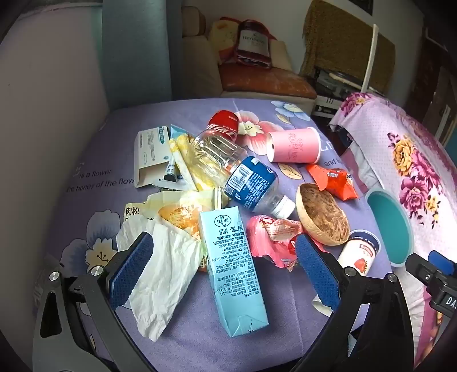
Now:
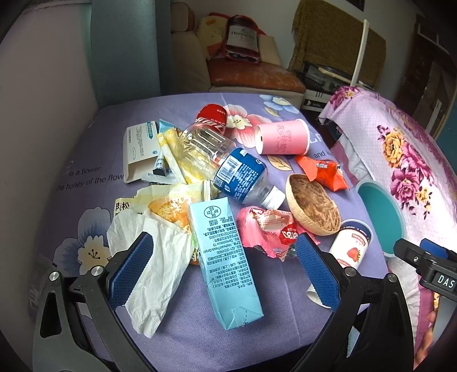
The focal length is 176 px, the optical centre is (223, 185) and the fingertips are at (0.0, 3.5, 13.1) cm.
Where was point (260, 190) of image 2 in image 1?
[270, 199]
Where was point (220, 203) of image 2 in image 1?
[231, 212]
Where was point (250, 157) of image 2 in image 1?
[261, 166]
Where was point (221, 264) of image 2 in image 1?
[230, 273]
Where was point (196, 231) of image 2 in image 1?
[206, 240]
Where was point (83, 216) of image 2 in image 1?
[93, 218]
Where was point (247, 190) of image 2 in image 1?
[257, 199]
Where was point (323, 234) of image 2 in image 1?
[331, 244]
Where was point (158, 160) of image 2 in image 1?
[170, 166]
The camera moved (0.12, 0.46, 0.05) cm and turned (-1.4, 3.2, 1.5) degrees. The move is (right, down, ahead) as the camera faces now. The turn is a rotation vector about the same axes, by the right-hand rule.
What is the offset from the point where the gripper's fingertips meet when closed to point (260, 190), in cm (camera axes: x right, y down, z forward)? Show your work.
In image 1: (270, 199)
Lens distortion: small
Corrected for the turn = (270, 199) rotated by (1.4, -3.2, -1.5) degrees = (260, 193)
Shift in y = 193 - 190 = 3 px, too small to triangulate
Depth: about 21.4 cm
Right of the camera = (x - centre x) * depth / focal length = (260 - 223) * 21.4 / 176 = 4.5 cm
Down from the camera = (y - centre y) * depth / focal length = (190 - 185) * 21.4 / 176 = 0.6 cm
From the fingertips = (right, down, depth) - fingertips = (4.5, 0.6, 21.4) - (0.0, 3.5, 13.1) = (4.5, -2.9, 8.3) cm
Would the fingertips close on that exact spot? no
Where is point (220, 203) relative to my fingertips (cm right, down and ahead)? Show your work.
In image 1: (231, 212)
Lens distortion: small
Corrected for the turn = (231, 212) rotated by (1.4, -3.2, -1.5) degrees = (222, 207)
Shift in y = 207 - 203 = 4 px, too small to triangulate
Depth: about 16.2 cm
Right of the camera = (x - centre x) * depth / focal length = (220 - 223) * 16.2 / 176 = -0.3 cm
Down from the camera = (y - centre y) * depth / focal length = (203 - 185) * 16.2 / 176 = 1.7 cm
From the fingertips = (right, down, depth) - fingertips = (-0.3, 1.7, 16.2) - (0.0, 3.5, 13.1) = (-0.3, -1.8, 3.1) cm
Would the fingertips close on that exact spot? no
